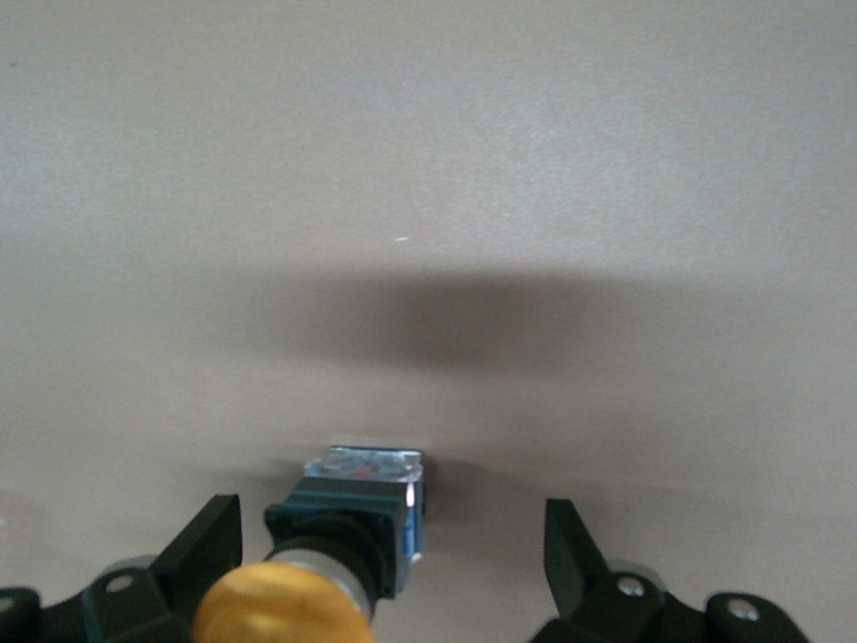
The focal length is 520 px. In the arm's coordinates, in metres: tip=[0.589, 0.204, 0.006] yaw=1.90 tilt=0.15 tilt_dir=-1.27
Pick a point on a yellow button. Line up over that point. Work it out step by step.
Yellow button: at (289, 603)
Going straight down, the gripper lands at: (397, 512)
Error right in the image ≈ -0.008 m
Error up in the image ≈ 0.012 m (as if seen from straight overhead; perspective puts the point's pixel below the landing spot)
Image right, in the arm's axes = (cos(yaw), sin(yaw)) = (cos(1.90), sin(1.90)) = (-0.323, 0.946)
Image up, in the arm's axes = (-sin(yaw), cos(yaw)) = (-0.946, -0.323)
Move = error right * image right + error up * image up = -0.008 * (-0.323, 0.946) + 0.012 * (-0.946, -0.323) = (-0.009, -0.011) m
Target = tip + move = (0.589, 0.204) + (-0.009, -0.011) = (0.580, 0.193) m
Distance to move = sqrt((-0.009)^2 + (-0.011)^2) = 0.014 m
Lined up before the move (within 0.02 m)? 0.014 < 0.02, so yes
